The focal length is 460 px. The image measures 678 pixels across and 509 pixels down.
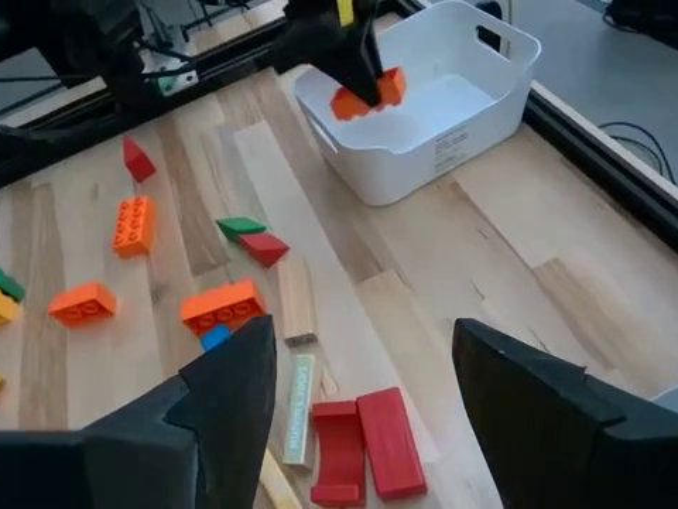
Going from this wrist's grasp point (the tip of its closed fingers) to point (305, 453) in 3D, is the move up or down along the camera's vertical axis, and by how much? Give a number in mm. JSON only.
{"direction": "down", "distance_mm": 113}

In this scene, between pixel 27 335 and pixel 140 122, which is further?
pixel 140 122

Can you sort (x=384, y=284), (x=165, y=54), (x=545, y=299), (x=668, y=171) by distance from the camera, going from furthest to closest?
(x=668, y=171), (x=165, y=54), (x=384, y=284), (x=545, y=299)

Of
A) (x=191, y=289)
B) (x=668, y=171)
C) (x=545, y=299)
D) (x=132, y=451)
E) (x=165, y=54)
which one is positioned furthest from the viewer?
(x=668, y=171)

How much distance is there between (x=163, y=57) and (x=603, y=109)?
5.143 feet

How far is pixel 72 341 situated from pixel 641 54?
2.116m

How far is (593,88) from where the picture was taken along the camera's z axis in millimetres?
1705

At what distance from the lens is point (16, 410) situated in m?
0.391

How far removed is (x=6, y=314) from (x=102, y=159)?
0.232m

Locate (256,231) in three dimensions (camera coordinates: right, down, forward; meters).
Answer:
(-0.081, -0.023, 0.445)

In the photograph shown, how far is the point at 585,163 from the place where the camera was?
0.409 metres

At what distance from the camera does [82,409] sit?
14.89 inches

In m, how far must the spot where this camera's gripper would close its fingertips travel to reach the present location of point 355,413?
0.212

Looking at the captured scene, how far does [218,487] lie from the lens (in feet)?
0.217

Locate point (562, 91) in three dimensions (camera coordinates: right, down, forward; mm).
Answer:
(838, -611, 1731)

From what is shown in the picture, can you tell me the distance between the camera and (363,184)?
41.7cm

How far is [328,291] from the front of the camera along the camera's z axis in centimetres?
39.6

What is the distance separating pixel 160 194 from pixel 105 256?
9.3cm

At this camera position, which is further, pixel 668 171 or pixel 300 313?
pixel 668 171

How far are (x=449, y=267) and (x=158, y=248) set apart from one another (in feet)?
0.959

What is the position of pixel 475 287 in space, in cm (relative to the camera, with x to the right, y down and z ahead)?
(10.9, 2.7, 36.9)

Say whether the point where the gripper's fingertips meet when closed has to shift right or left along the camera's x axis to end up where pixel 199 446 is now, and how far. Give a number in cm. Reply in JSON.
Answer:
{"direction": "left", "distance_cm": 2.6}

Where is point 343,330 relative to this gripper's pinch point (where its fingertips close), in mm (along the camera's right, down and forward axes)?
(-4, 42, 262)

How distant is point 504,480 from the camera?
0.083m

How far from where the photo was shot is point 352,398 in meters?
0.337

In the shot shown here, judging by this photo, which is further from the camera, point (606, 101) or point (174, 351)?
point (606, 101)

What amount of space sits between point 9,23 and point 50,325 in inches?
25.87
